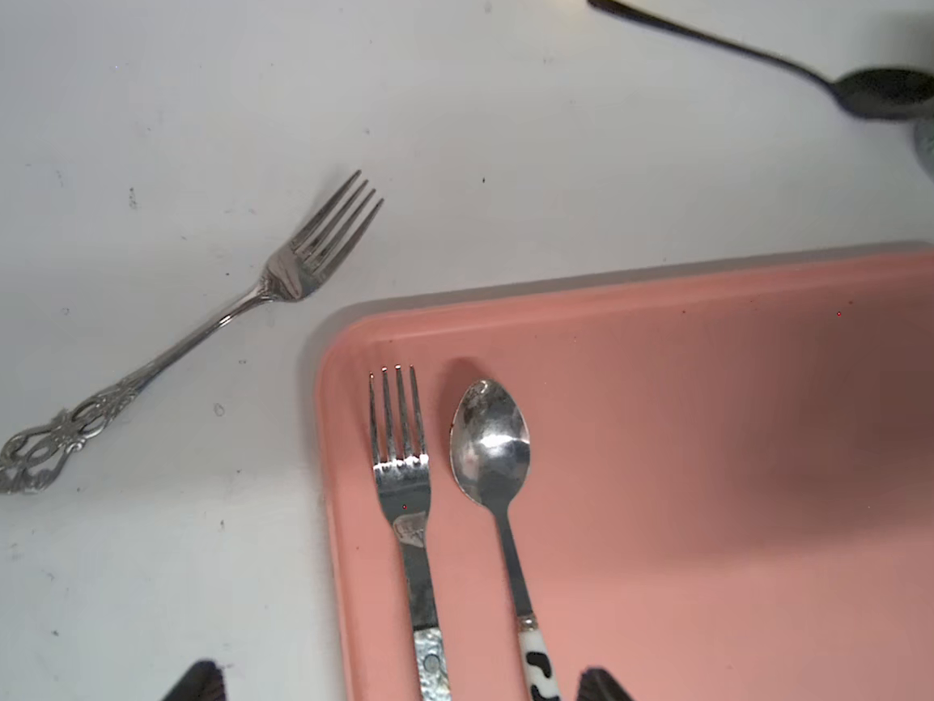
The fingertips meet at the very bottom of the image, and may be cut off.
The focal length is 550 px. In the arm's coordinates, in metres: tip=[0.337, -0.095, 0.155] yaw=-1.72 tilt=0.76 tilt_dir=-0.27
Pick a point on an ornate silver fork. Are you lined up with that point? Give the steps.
Ornate silver fork: at (400, 465)
Spot straight below the gripper: (367, 607)
Error right in the image: about 0.013 m
Error up in the image: about 0.055 m
Image right, in the arm's axes = (cos(yaw), sin(yaw)) = (cos(-1.72), sin(-1.72)) = (-0.149, -0.989)
Image up, in the arm's axes = (-sin(yaw), cos(yaw)) = (0.989, -0.149)
Move = error right * image right + error up * image up = 0.013 * (-0.149, -0.989) + 0.055 * (0.989, -0.149) = (0.052, -0.021) m
Goal = tip + move = (0.337, -0.095) + (0.052, -0.021) = (0.389, -0.116) m
Length of the move = sqrt(0.052^2 + (-0.021)^2) = 0.056 m
Lined up (within 0.02 m)? 0.056 >= 0.02, so no
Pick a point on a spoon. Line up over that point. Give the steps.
Spoon: at (491, 445)
Spot straight below the gripper: (367, 607)
Error right in the image: about 0.051 m
Error up in the image: about 0.061 m
Image right, in the arm's axes = (cos(yaw), sin(yaw)) = (cos(-1.72), sin(-1.72)) = (-0.149, -0.989)
Image up, in the arm's axes = (-sin(yaw), cos(yaw)) = (0.989, -0.149)
Move = error right * image right + error up * image up = 0.051 * (-0.149, -0.989) + 0.061 * (0.989, -0.149) = (0.053, -0.060) m
Goal = tip + move = (0.337, -0.095) + (0.053, -0.060) = (0.390, -0.155) m
Length of the move = sqrt(0.053^2 + (-0.060)^2) = 0.080 m
Lined up to begin with (within 0.02 m)? 0.080 >= 0.02, so no
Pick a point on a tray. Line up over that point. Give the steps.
Tray: at (821, 537)
Spot straight below the gripper: (367, 607)
Error right in the image: about 0.213 m
Error up in the image: about 0.025 m
Image right, in the arm's axes = (cos(yaw), sin(yaw)) = (cos(-1.72), sin(-1.72)) = (-0.149, -0.989)
Image up, in the arm's axes = (-sin(yaw), cos(yaw)) = (0.989, -0.149)
Move = error right * image right + error up * image up = 0.213 * (-0.149, -0.989) + 0.025 * (0.989, -0.149) = (-0.007, -0.214) m
Goal = tip + move = (0.337, -0.095) + (-0.007, -0.214) = (0.330, -0.309) m
Length of the move = sqrt((-0.007)^2 + (-0.214)^2) = 0.214 m
Lined up to begin with (within 0.02 m)? 0.214 >= 0.02, so no
